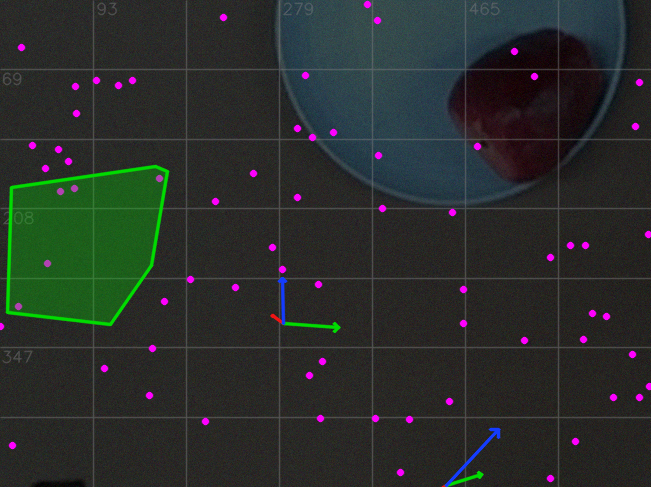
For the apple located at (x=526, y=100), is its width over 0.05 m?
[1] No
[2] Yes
2
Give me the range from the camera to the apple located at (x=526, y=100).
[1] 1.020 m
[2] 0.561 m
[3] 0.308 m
2
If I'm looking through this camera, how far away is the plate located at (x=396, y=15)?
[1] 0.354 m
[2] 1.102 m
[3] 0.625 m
3
